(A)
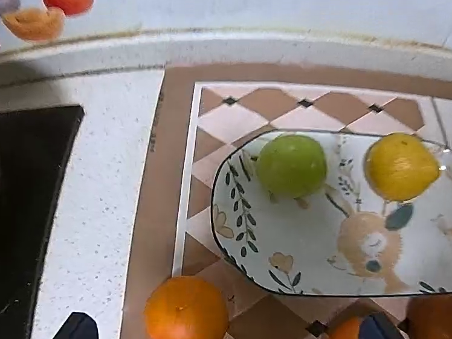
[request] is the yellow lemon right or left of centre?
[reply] Right
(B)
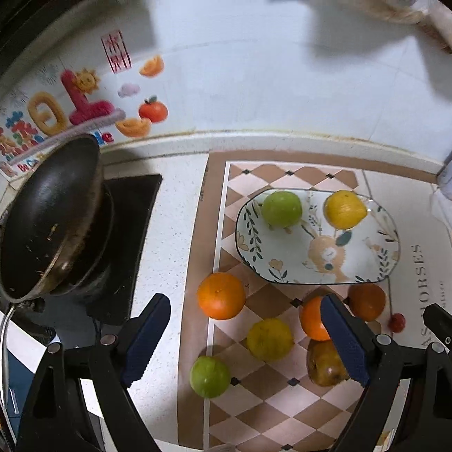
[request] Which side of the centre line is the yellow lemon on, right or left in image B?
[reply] Right
